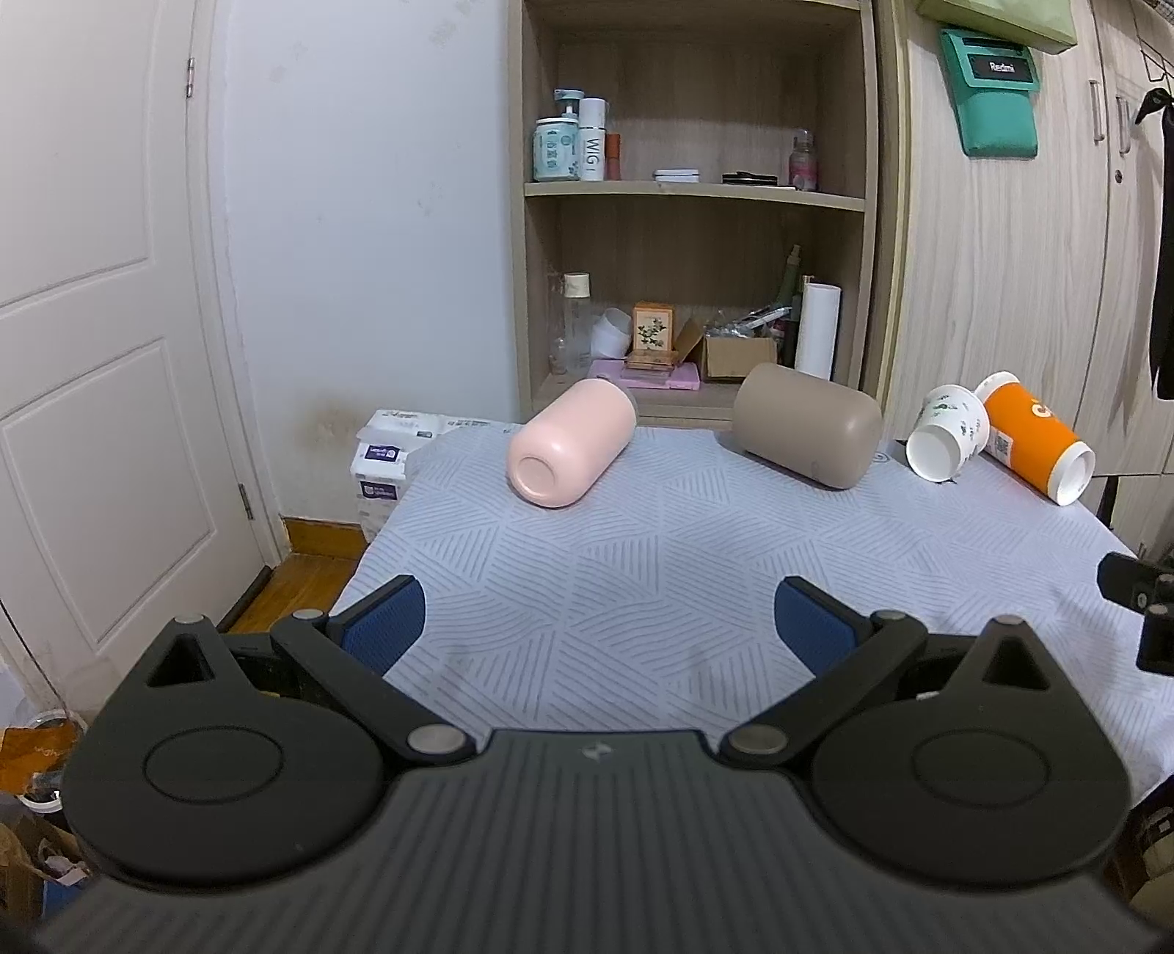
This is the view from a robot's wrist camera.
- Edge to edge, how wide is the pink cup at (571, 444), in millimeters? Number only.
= 61
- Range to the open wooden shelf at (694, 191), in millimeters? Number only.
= 655
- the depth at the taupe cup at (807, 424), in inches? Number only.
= 15.1
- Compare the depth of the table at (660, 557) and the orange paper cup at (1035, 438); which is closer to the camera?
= table
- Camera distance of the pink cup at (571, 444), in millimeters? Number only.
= 354
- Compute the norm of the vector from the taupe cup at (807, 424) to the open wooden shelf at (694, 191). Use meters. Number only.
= 0.423
